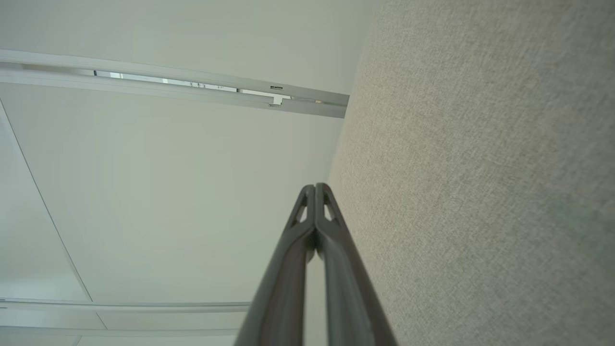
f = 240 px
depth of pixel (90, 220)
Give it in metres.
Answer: 0.756
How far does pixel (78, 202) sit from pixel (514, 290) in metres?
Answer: 1.034
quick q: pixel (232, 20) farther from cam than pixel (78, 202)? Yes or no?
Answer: No
